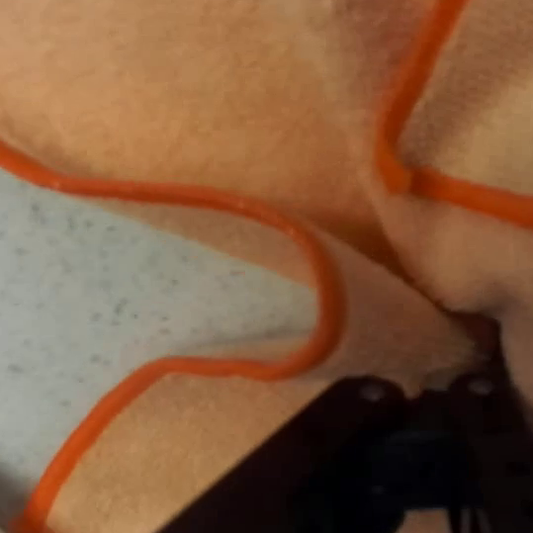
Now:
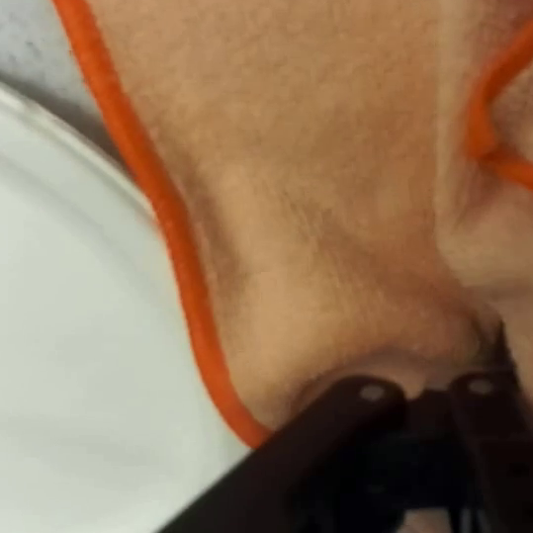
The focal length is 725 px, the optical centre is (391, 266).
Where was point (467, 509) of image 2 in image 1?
on the gripper
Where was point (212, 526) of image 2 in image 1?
on the gripper
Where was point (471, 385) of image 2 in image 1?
on the gripper
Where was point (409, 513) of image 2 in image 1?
on the gripper
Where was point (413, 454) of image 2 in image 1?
on the gripper
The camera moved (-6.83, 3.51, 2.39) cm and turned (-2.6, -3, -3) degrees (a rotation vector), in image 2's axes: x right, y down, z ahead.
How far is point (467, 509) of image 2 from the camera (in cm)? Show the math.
Same point in image 1: it moves with the camera, so can't triangulate
Estimated depth ≈ 12.4 cm
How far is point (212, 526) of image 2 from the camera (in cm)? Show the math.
Same point in image 1: it moves with the camera, so can't triangulate
Estimated depth ≈ 9.3 cm
